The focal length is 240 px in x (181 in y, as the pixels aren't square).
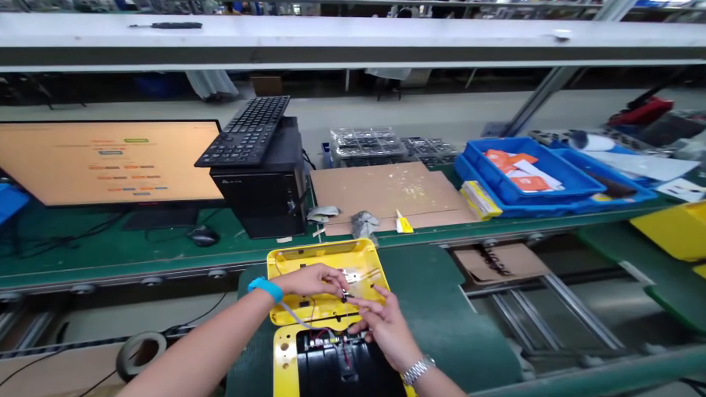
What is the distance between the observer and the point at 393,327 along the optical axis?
39.7cm

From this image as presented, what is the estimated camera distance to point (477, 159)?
2.993 feet

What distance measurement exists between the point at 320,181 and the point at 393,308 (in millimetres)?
621

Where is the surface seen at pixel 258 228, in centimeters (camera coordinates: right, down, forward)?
(-27.3, 11.5, 68.4)

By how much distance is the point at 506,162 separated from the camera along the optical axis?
3.061 feet

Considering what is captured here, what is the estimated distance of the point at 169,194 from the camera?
0.67 metres

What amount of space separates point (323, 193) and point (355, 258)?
0.33 metres

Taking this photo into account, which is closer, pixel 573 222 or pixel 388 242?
pixel 388 242

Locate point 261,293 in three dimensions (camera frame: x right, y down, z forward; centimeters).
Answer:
(-14.6, 19.8, 38.2)

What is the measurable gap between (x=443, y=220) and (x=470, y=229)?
98 mm

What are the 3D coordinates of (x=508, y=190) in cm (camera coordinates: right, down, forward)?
(48.1, -3.3, 79.9)

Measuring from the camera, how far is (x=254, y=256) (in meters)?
0.69

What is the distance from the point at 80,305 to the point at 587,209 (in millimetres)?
2242

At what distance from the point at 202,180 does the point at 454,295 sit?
0.79 meters

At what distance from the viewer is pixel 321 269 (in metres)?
0.48

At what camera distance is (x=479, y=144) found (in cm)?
92.6

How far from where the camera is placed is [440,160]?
1.64m

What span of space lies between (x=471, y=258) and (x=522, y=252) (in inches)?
9.12

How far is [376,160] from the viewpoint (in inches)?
62.96
